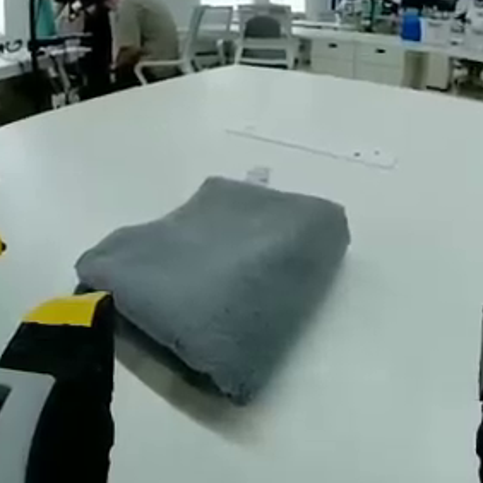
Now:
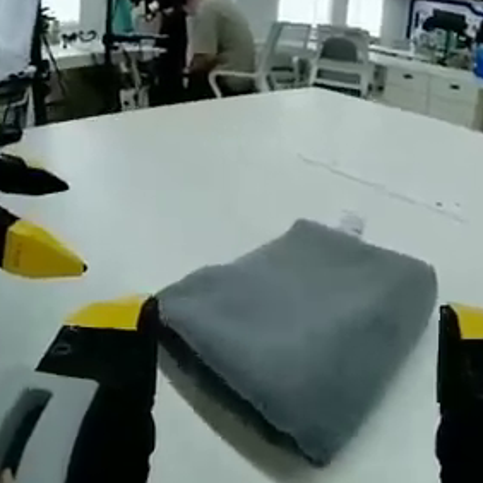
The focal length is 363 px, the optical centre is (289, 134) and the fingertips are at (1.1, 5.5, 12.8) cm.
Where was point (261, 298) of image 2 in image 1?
[175, 250]
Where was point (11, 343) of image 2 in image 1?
out of view
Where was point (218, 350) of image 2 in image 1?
[133, 300]
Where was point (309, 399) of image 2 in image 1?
[223, 338]
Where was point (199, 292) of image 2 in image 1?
[116, 252]
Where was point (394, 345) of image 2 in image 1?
[309, 283]
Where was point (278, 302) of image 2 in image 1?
[189, 251]
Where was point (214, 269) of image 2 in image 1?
[131, 229]
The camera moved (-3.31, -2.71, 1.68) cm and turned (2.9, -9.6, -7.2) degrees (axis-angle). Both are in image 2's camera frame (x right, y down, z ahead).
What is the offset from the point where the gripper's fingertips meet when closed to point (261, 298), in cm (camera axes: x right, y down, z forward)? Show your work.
In image 1: (175, 250)
Lens distortion: too large to triangulate
Depth by eye ~ 23.8 cm
Right of the camera ~ -2.0 cm
Down from the camera ~ 11.7 cm
Offset = (right, down, depth) - fingertips = (-2.0, 11.7, 23.8) - (1.1, 5.5, 12.8) = (-3.1, 6.2, 11.0) cm
Between the fingers? no
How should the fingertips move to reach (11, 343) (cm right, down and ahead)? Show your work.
In image 1: out of view, so can't triangulate
Depth by eye ~ 17.8 cm
Right of the camera ~ -21.1 cm
Down from the camera ~ 15.8 cm
Offset = (right, down, depth) - fingertips = (-21.1, 15.8, 17.8) - (1.1, 5.5, 12.8) = (-22.2, 10.3, 5.0) cm
Between the fingers? no
